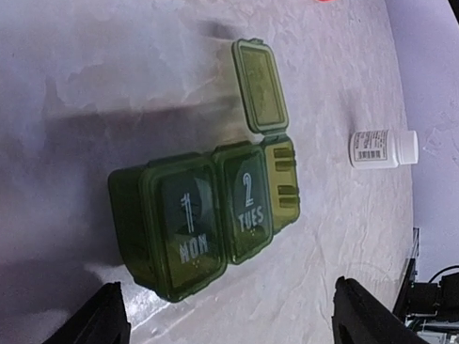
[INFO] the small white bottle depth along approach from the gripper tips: 16.4 cm
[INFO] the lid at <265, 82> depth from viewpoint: 14.0 cm
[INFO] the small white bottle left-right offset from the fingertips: right by 13.4 cm
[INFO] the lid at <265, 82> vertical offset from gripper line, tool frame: up by 4.6 cm
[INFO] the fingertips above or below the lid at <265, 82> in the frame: below
